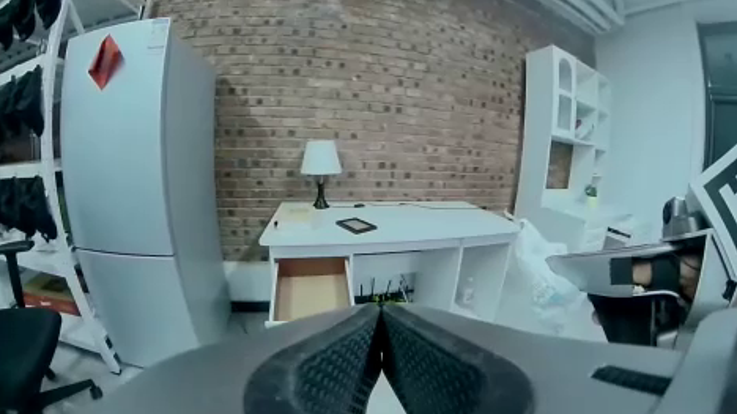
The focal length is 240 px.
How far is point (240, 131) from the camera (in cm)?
121.3
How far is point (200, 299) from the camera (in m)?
0.904
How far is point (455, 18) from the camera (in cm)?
140.4
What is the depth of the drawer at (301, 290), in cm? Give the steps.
Real span ≈ 32.6 cm
Opposite edges: (273, 292), (352, 289)
Span in the image = √((352 - 273)² + (292 - 289)²) = 79 px
Distance = focal length · real span / span in the image = 240 · 32.6 / 79 = 99.0 cm
